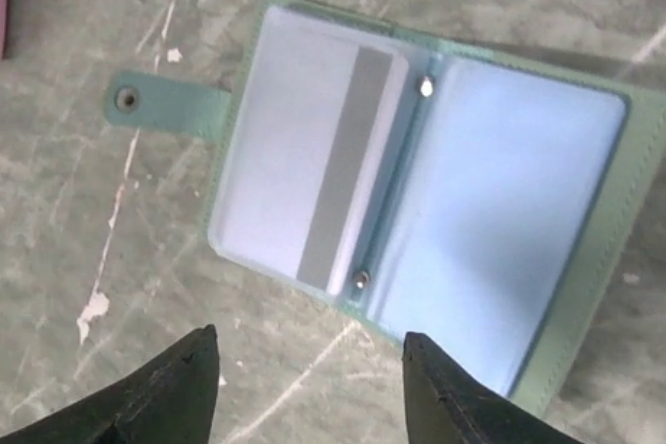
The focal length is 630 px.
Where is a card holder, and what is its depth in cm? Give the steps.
Position in the image: (436, 170)
Edge pixels: (310, 293), (425, 34)
Size in the image = √((425 − 310)² + (293 − 34)²) = 283 px
True size ≈ 9.9 cm
Distance from the camera = focal length × true size / size in the image = 630 × 9.9 / 283 = 22.0 cm
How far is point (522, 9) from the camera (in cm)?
19.9
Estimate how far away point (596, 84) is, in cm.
18.4
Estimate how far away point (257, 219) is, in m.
0.237
